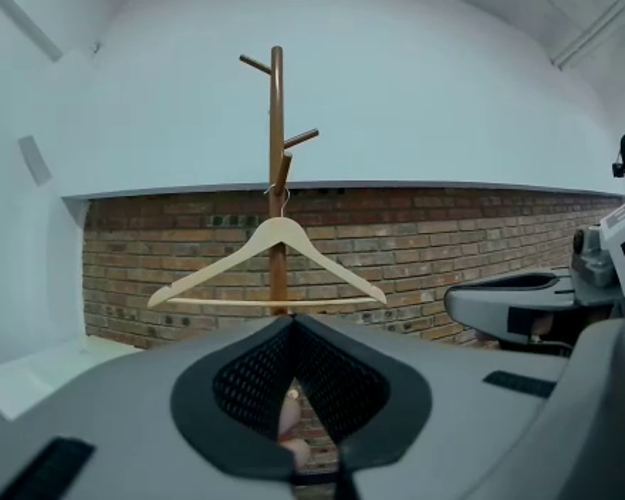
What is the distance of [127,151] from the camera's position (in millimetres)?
614

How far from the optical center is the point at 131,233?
0.752 m

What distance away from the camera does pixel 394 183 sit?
779 millimetres

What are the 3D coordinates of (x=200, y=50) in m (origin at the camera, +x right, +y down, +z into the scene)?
(-0.491, -0.896, 0.633)

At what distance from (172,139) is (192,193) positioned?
0.236 m

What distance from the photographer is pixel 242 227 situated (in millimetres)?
810

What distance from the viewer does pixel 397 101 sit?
74.8 cm

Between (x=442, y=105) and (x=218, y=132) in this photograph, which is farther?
(x=442, y=105)

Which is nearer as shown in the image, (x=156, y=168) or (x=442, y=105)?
(x=156, y=168)

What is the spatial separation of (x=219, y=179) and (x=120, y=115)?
0.613 metres

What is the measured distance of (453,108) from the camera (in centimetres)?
78.7

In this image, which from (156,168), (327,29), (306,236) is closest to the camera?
(306,236)

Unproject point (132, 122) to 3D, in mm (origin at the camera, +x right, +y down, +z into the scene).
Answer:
(-749, -512, 610)

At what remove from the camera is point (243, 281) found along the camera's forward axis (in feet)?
2.653

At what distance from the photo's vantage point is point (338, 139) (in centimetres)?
71.9

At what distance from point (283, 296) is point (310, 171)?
0.476m

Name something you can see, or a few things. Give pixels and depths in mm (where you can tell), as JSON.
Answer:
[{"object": "hanger", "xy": [277, 247]}, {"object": "rack", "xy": [274, 110], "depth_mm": 399}]

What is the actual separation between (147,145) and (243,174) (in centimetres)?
43.5
